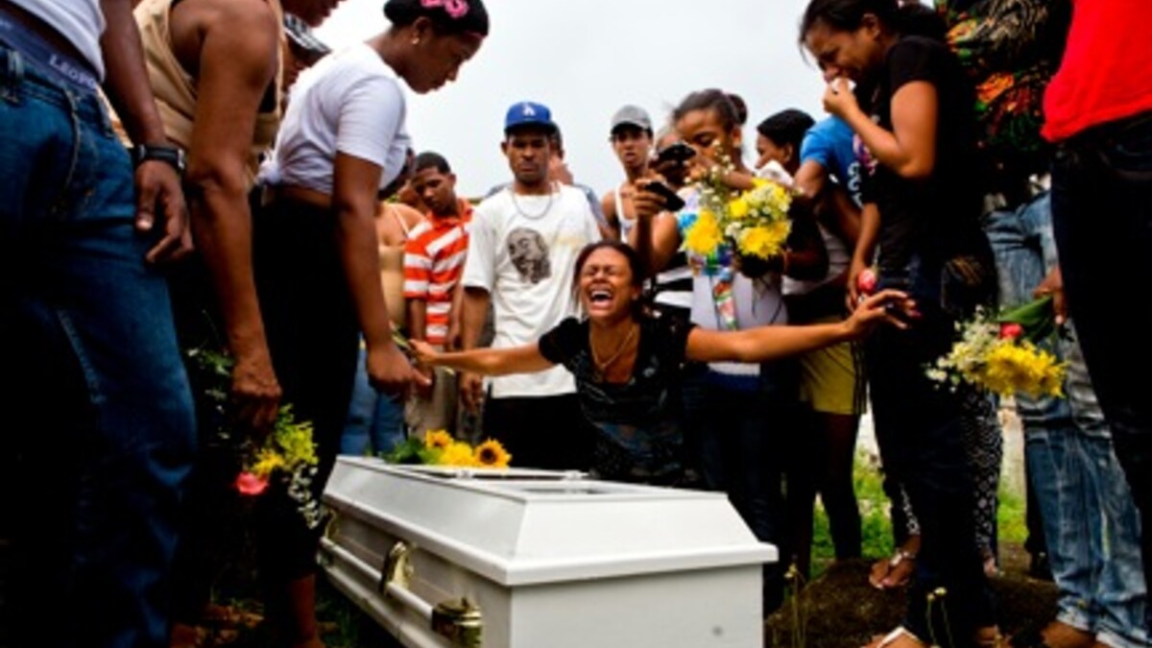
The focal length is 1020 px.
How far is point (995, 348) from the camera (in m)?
2.236
